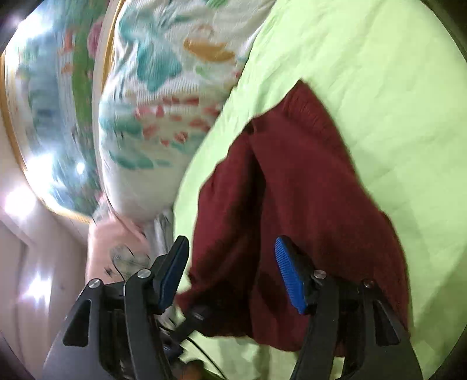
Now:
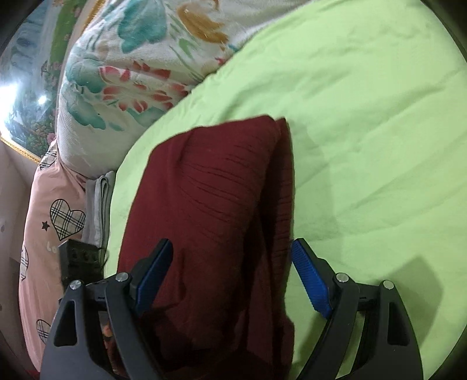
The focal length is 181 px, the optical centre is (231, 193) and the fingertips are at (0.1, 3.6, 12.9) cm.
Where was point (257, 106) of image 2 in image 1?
[280, 85]
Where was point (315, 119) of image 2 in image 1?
[324, 68]
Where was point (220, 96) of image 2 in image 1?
[247, 99]
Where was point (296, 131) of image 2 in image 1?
[315, 84]
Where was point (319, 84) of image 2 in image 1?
[315, 46]
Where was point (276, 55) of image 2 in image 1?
[276, 46]
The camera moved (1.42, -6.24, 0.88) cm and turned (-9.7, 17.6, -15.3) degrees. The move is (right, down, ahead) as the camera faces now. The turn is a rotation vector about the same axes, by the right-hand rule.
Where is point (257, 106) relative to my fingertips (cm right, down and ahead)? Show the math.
Match in image 1: (280, 85)
Lens distortion: too large to triangulate
Estimated depth ≈ 18.0 cm
Right of the camera ≈ 2.9 cm
Down from the camera ≈ -9.5 cm
From the fingertips = (right, down, depth) − fingertips = (2.9, -9.5, 18.0) − (0.1, 3.6, 12.9) = (2.8, -13.1, 5.1) cm
Between the fingers? no
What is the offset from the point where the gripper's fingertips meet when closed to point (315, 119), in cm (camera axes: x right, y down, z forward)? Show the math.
Match in image 1: (324, 68)
Lens distortion: too large to triangulate
Estimated depth ≈ 12.7 cm
Right of the camera ≈ 6.9 cm
Down from the camera ≈ -6.0 cm
From the fingertips = (right, down, depth) − fingertips = (6.9, -6.0, 12.7) − (0.1, 3.6, 12.9) = (6.8, -9.6, -0.2) cm
Between the fingers? no
